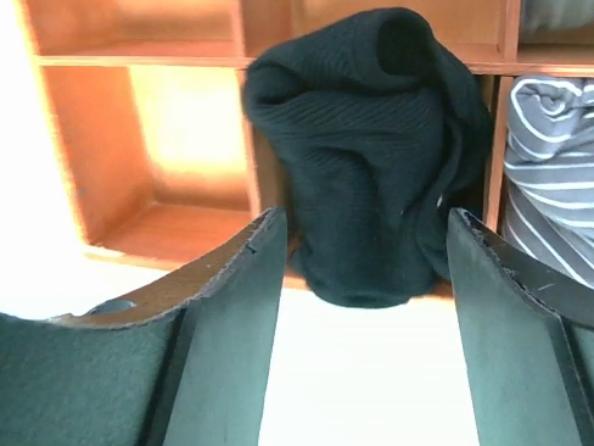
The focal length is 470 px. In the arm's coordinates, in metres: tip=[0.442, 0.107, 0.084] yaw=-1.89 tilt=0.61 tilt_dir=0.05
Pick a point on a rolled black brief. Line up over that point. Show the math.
Rolled black brief: pixel (365, 157)
Where the gripper would land: (368, 198)
Error right in the picture ≈ -0.001 m
Error up in the picture ≈ 0.015 m
Picture right, in the arm's axes = (cos(yaw), sin(yaw)) = (cos(-1.89), sin(-1.89)) = (-0.314, -0.949)
Picture up, in the arm's axes = (-sin(yaw), cos(yaw)) = (0.949, -0.314)
Move = error right × picture right + error up × picture up = -0.001 × (-0.314, -0.949) + 0.015 × (0.949, -0.314) = (0.015, -0.004) m
Goal = tip + move = (0.442, 0.107) + (0.015, -0.004) = (0.457, 0.103) m
Distance to move = √(0.015² + (-0.004)²) = 0.016 m
Lined up to begin with (within 0.02 m)? 0.016 < 0.02, so yes
